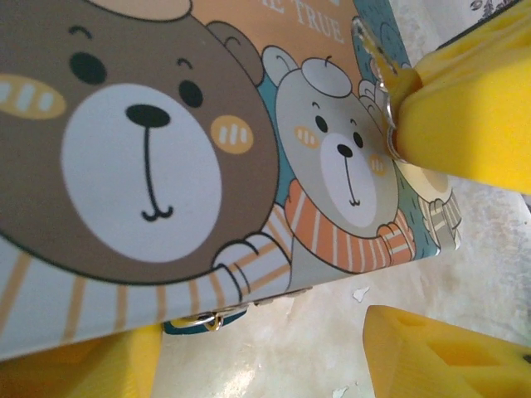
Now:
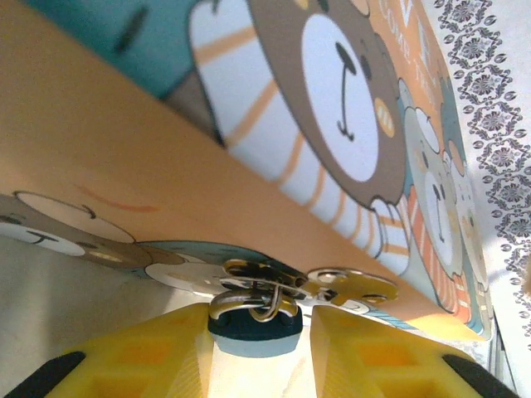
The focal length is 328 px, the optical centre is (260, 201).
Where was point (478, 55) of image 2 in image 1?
out of view
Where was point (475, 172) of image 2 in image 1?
hidden
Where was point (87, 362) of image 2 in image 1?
on the gripper
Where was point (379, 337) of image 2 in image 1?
moved
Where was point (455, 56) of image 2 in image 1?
out of view
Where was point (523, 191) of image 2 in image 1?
out of view
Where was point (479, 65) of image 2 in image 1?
out of view
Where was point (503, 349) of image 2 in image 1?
out of view
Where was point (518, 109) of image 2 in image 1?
out of view
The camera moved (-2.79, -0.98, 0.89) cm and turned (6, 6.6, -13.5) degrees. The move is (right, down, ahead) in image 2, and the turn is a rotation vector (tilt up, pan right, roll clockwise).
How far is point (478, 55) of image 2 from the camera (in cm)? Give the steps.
Match in image 1: out of view, so can't triangulate
Depth ≈ 51.0 cm
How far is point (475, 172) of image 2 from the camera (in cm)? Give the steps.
Match in image 1: hidden, so can't triangulate
Depth ≈ 54.4 cm
